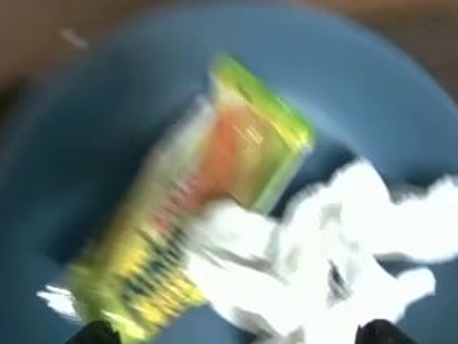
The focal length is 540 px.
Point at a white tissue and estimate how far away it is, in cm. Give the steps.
Location: (290, 275)
Edge pixels: (209, 208), (403, 315)
Apparent size = sqrt((403 - 209)**2 + (315 - 208)**2) = 222 px
True size ~ 8.8 cm
Distance from the camera = focal length * true size / apparent size = 540 * 8.8 / 222 = 21.4 cm
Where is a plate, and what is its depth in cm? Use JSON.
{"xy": [95, 109], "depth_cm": 21.6}
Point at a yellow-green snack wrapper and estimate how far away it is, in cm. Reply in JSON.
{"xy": [232, 151], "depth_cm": 23.3}
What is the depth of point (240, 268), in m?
0.216
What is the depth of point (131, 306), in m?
0.208
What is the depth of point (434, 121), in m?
0.224
